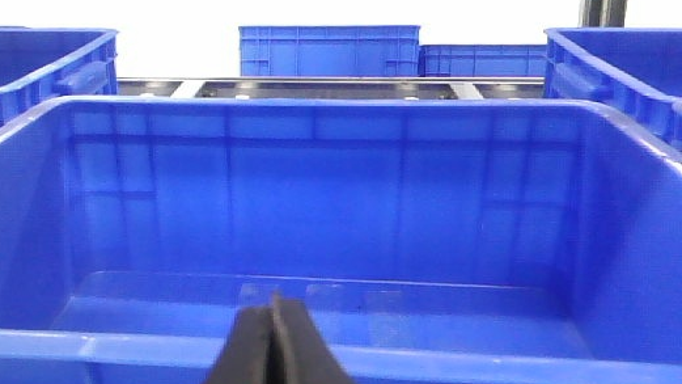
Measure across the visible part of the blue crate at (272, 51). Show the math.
Physical size ≈ 41.8 cm
Edge pixels: (241, 51), (418, 51)
Apparent size = 418 - 241 = 177 px
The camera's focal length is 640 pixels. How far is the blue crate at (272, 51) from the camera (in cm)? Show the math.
Distance = focal length * physical size / apparent size = 640 * 41.8 / 177 = 151.1 cm
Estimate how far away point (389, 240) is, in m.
0.531
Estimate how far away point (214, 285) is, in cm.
54.9
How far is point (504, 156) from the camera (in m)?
0.497
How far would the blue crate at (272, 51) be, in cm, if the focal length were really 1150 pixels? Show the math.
Distance = focal length * physical size / apparent size = 1150 * 41.8 / 177 = 271.6 cm
